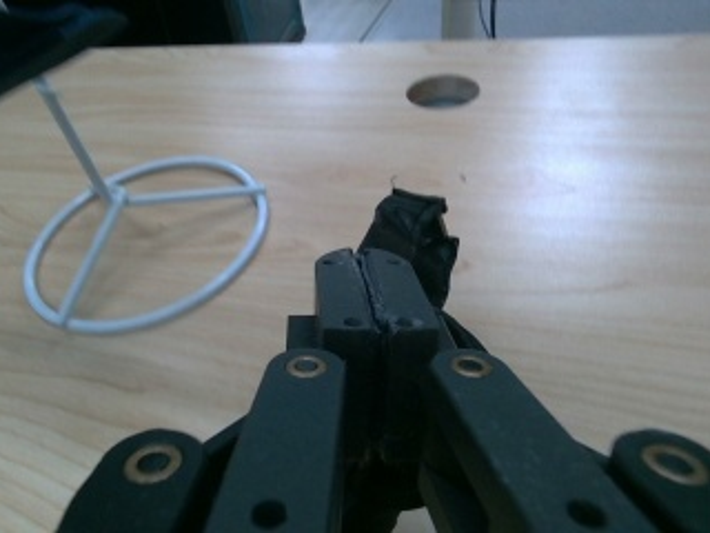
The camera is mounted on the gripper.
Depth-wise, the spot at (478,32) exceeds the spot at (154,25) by 31.3 centimeters.
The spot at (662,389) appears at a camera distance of 17.5 centimeters.
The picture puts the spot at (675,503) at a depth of 5.2 centimeters.
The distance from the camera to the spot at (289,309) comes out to 21.6 centimeters.
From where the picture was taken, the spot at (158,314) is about 21.6 centimeters away.
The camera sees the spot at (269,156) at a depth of 30.3 centimeters.
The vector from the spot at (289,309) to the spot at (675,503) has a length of 17.5 centimeters.
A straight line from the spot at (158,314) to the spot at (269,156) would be 13.2 centimeters long.
